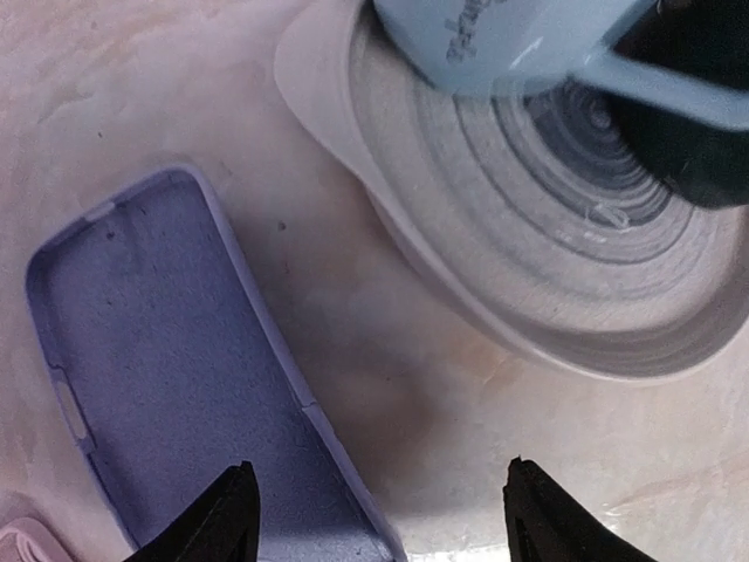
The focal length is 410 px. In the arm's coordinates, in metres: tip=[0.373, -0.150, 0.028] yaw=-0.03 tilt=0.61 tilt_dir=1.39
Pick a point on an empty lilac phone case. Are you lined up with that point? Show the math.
Empty lilac phone case: at (177, 375)
Going straight down, the gripper lands at: (372, 461)
Offset right in the image: about -0.060 m
Offset up in the image: about 0.026 m
Image right, in the arm's axes = (cos(yaw), sin(yaw)) = (cos(-0.03), sin(-0.03)) = (1.000, -0.030)
Image up, in the arm's axes = (-sin(yaw), cos(yaw)) = (0.030, 1.000)
Move = offset right * image right + offset up * image up = -0.060 * (1.000, -0.030) + 0.026 * (0.030, 1.000) = (-0.059, 0.028) m
New position = tip + move = (0.373, -0.150) + (-0.059, 0.028) = (0.314, -0.122) m
Length of the move = sqrt((-0.059)^2 + 0.028^2) = 0.065 m
Lined up (within 0.02 m)? 0.065 >= 0.02, so no
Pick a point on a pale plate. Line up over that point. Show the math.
Pale plate: at (527, 292)
Going straight down, the gripper lands at: (372, 461)
Offset right in the image: about 0.046 m
Offset up in the image: about 0.049 m
Image right, in the arm's axes = (cos(yaw), sin(yaw)) = (cos(-0.03), sin(-0.03)) = (1.000, -0.030)
Image up, in the arm's axes = (-sin(yaw), cos(yaw)) = (0.030, 1.000)
Move = offset right * image right + offset up * image up = 0.046 * (1.000, -0.030) + 0.049 * (0.030, 1.000) = (0.047, 0.048) m
New position = tip + move = (0.373, -0.150) + (0.047, 0.048) = (0.420, -0.102) m
Length of the move = sqrt(0.047^2 + 0.048^2) = 0.067 m
Lined up before moving (within 0.02 m)? 0.067 >= 0.02, so no
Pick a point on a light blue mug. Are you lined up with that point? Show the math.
Light blue mug: at (503, 34)
Going straight down, the gripper lands at: (372, 461)
Offset right in the image: about 0.026 m
Offset up in the image: about 0.102 m
Image right, in the arm's axes = (cos(yaw), sin(yaw)) = (cos(-0.03), sin(-0.03)) = (1.000, -0.030)
Image up, in the arm's axes = (-sin(yaw), cos(yaw)) = (0.030, 1.000)
Move = offset right * image right + offset up * image up = 0.026 * (1.000, -0.030) + 0.102 * (0.030, 1.000) = (0.029, 0.101) m
New position = tip + move = (0.373, -0.150) + (0.029, 0.101) = (0.402, -0.049) m
Length of the move = sqrt(0.029^2 + 0.101^2) = 0.105 m
Lined up (within 0.02 m)? 0.105 >= 0.02, so no
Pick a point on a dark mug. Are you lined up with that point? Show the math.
Dark mug: at (700, 164)
Going straight down, the gripper lands at: (372, 461)
Offset right in the image: about 0.107 m
Offset up in the image: about 0.087 m
Image right, in the arm's axes = (cos(yaw), sin(yaw)) = (cos(-0.03), sin(-0.03)) = (1.000, -0.030)
Image up, in the arm's axes = (-sin(yaw), cos(yaw)) = (0.030, 1.000)
Move = offset right * image right + offset up * image up = 0.107 * (1.000, -0.030) + 0.087 * (0.030, 1.000) = (0.110, 0.084) m
New position = tip + move = (0.373, -0.150) + (0.110, 0.084) = (0.483, -0.066) m
Length of the move = sqrt(0.110^2 + 0.084^2) = 0.138 m
Lined up (within 0.02 m)? 0.138 >= 0.02, so no
